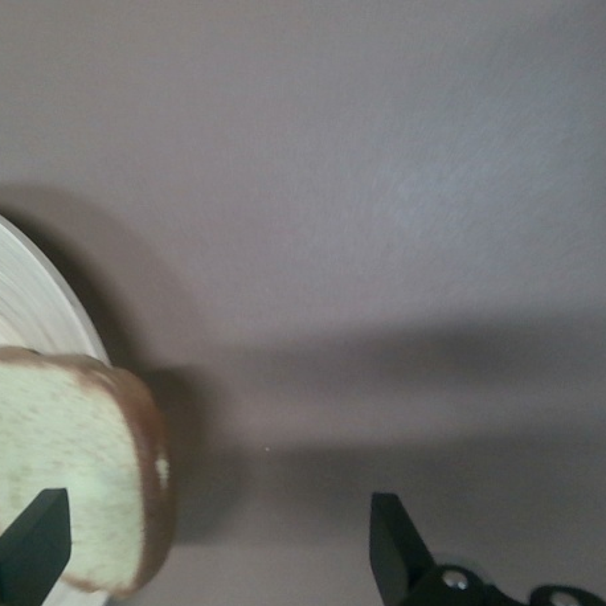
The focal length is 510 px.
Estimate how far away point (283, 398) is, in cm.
25.9
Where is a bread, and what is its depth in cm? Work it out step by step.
Position in the image: (72, 422)
Endpoints: (64, 357), (91, 591)
Size in pixels = √((91 - 64)² + (591 - 357)²) = 236 px
Actual size ≈ 11.1 cm
Distance = focal length · actual size / size in pixels = 510 · 11.1 / 236 = 24.0 cm
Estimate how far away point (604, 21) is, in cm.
20.0
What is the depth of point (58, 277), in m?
0.252
